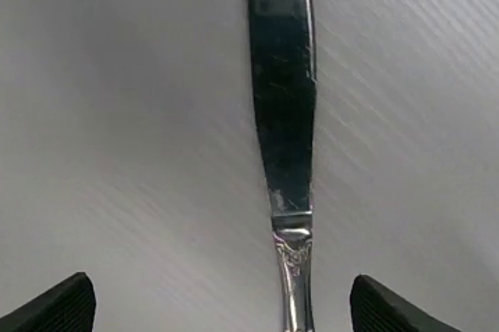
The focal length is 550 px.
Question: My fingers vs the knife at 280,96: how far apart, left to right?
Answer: right 0.019 m

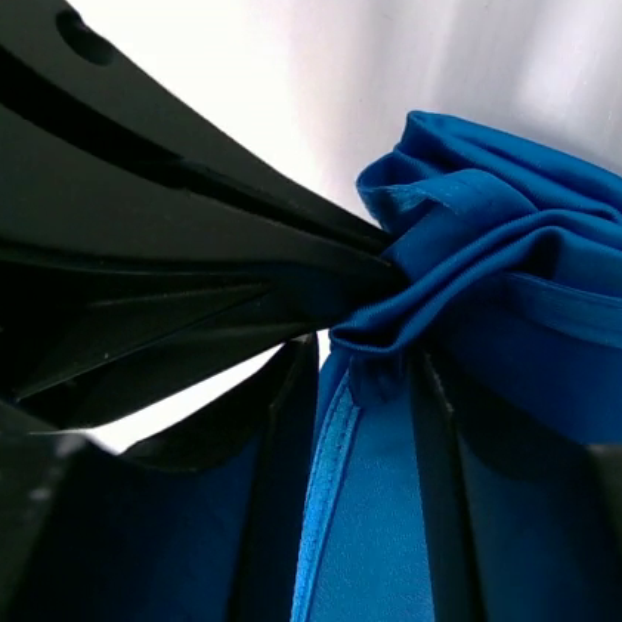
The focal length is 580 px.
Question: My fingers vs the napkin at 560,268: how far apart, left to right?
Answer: right 0.036 m

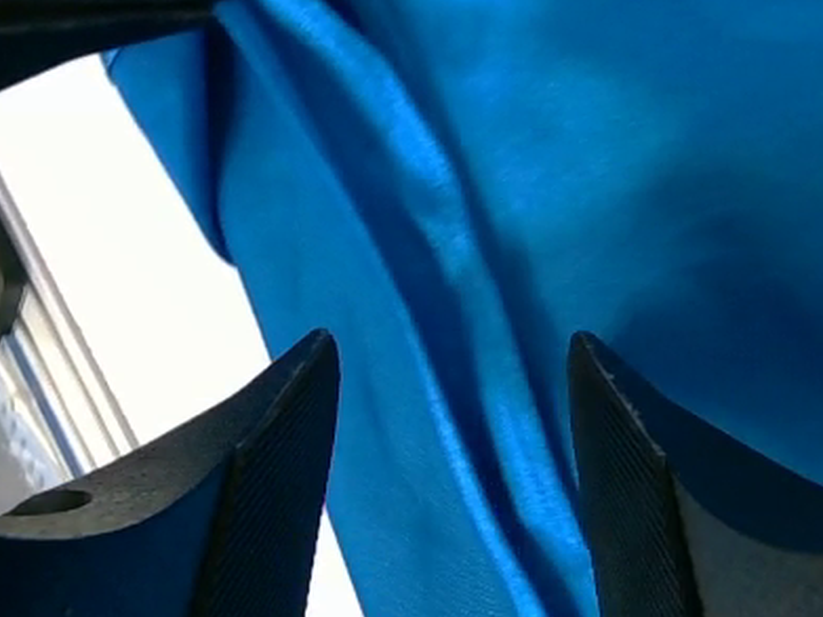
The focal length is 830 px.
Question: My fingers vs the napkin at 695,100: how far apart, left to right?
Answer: right 0.039 m

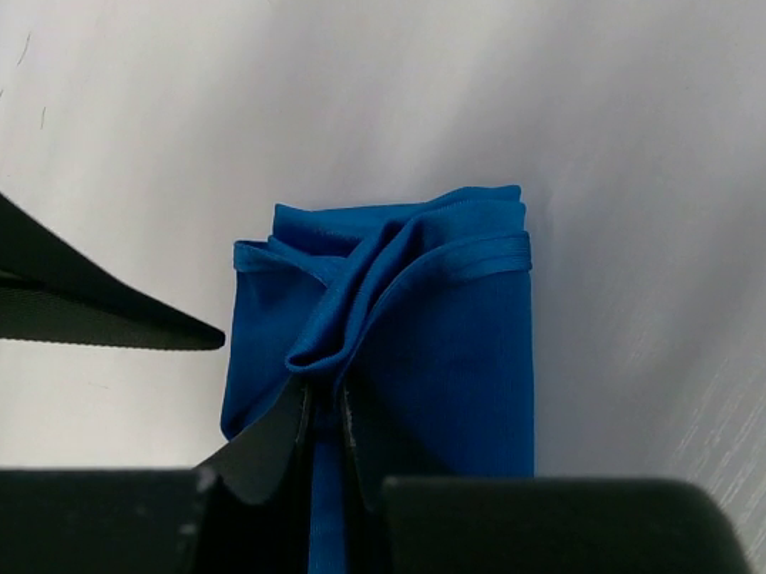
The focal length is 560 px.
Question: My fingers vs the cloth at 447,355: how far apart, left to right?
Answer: right 0.027 m

